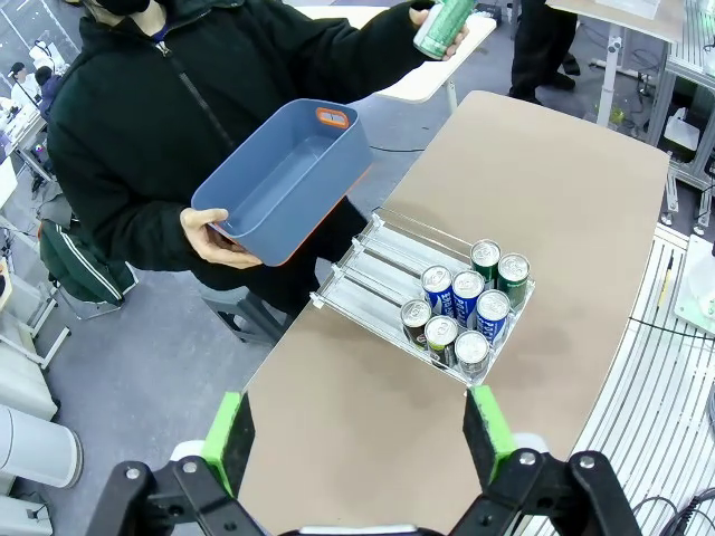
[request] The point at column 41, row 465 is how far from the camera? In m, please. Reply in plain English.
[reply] The z-distance from the camera to the point at column 41, row 465 is 1.465 m.
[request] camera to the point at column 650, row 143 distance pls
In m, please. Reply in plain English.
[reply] Looking through the camera, the point at column 650, row 143 is about 1.547 m away.
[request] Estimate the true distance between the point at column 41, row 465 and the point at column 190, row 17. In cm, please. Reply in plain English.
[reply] In the real scene, the point at column 41, row 465 and the point at column 190, row 17 are separated by 222.3 cm, point to point.
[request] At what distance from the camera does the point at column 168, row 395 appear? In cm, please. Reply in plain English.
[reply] The depth of the point at column 168, row 395 is 184.4 cm.
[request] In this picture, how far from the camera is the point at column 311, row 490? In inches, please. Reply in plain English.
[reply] Seen from the camera, the point at column 311, row 490 lies at a depth of 25.7 in.
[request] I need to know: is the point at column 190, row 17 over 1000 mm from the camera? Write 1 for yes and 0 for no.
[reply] 0
